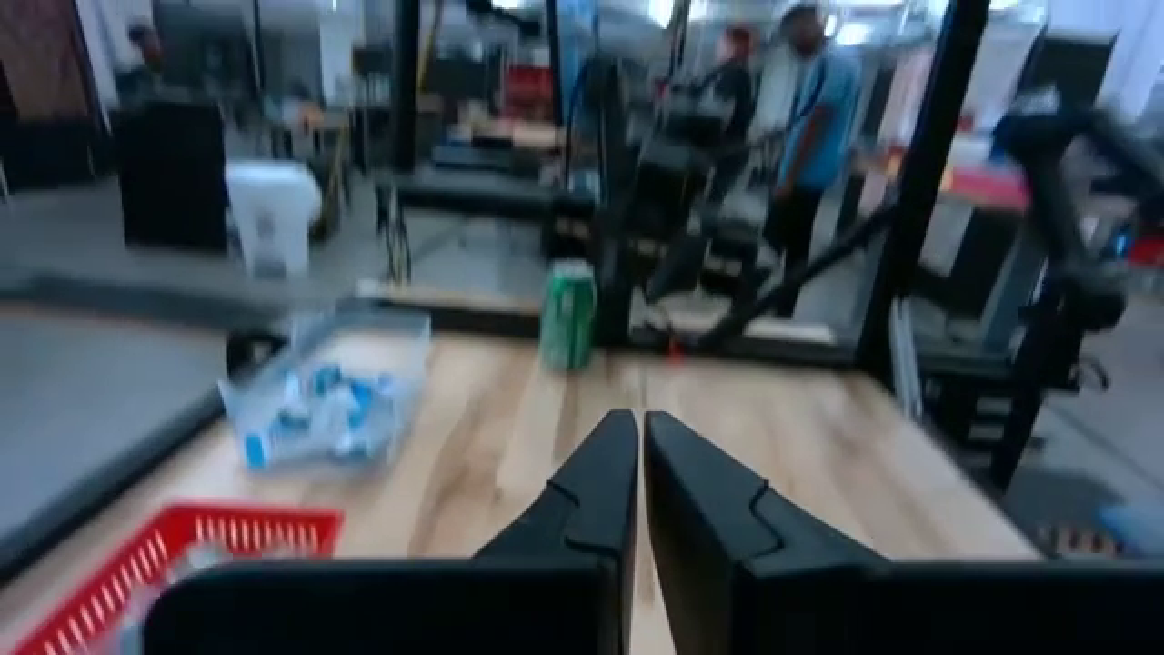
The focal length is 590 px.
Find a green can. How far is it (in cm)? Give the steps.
Location: (568, 308)
Edge pixels: (543, 313), (593, 317)
Apparent span = sqrt((593 - 543)^2 + (317 - 313)^2) = 50 px
True span: about 6.0 cm
Distance from the camera = focal length * true span / apparent span = 590 * 6.0 / 50 = 70.8 cm
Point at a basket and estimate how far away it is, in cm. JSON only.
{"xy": [248, 528], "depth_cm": 35.8}
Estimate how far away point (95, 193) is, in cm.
413.5
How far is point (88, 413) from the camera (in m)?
1.960
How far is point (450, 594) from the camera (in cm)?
3.5
